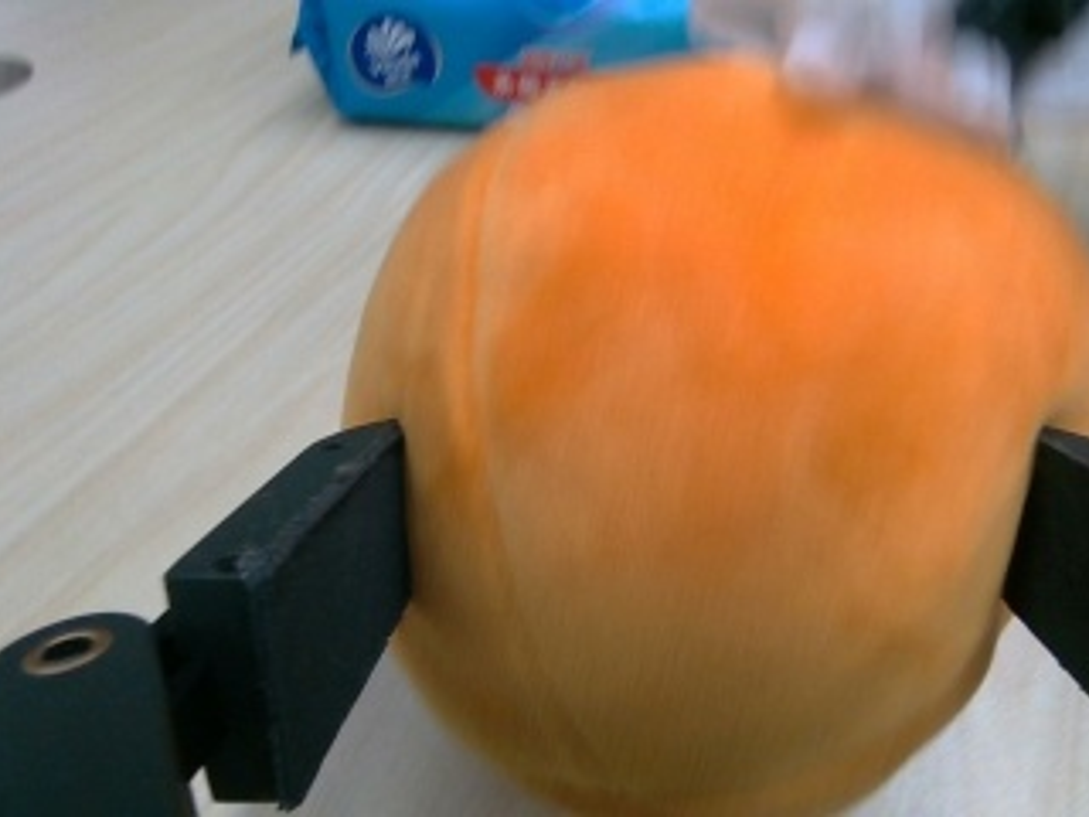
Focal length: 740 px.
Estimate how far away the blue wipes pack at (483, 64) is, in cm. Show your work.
Real size ≈ 12.4 cm
Opposite edges: (314, 64), (631, 64)
Size in pixels = 631 − 314 = 317 px
Distance = focal length × real size / size in pixels = 740 × 12.4 / 317 = 28.9 cm
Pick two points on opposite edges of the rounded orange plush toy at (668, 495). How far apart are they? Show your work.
Real size ≈ 9.8 cm
Opposite edges: (516, 777), (879, 106)
Size in pixels = √((879 − 516)² + (777 − 106)²) = 763 px
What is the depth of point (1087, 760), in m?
0.146
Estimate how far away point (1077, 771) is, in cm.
14.5
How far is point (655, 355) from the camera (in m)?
0.075
